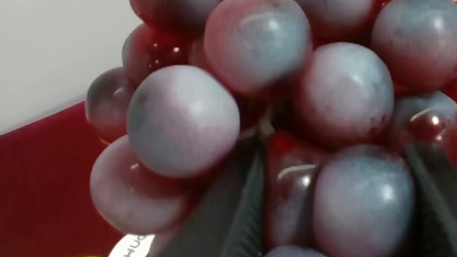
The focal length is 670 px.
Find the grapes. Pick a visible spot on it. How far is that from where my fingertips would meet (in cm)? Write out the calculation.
Where the fingertips would meet: pixel (337, 193), depth ≈ 12.0 cm
Grapes: pixel (324, 70), depth ≈ 10.9 cm
Ahead = object depth - fingertip depth = 10.9 - 12.0 = -1.1 cm
Right of the fingertips ≈ -0.2 cm
Down from the fingertips ≈ -2.3 cm
Total distance = sqrt(ahead^2 + right^2 + down^2) = sqrt((-1.1)^2 + (-0.2)^2 + (-2.3)^2) = 2.6 cm
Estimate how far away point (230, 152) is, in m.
0.109
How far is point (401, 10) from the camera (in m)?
0.116
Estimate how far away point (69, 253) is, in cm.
40.6
